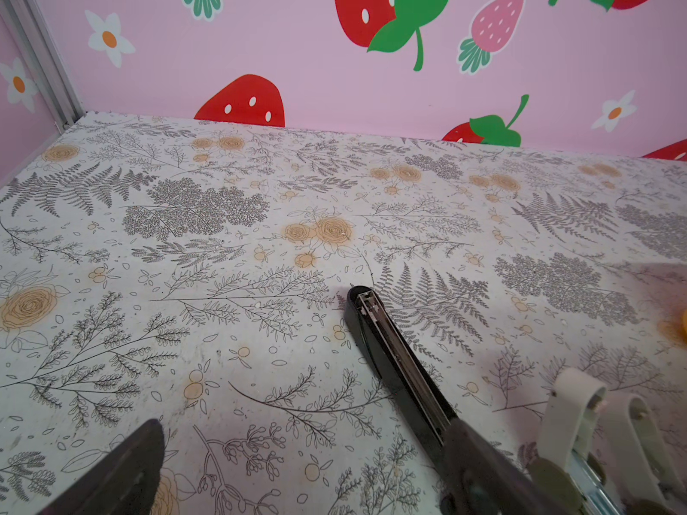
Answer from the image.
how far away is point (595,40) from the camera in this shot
49.9 centimetres
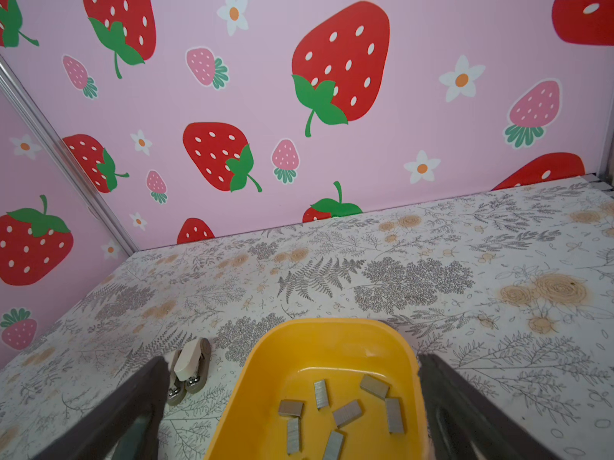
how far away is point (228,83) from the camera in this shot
52.5 centimetres
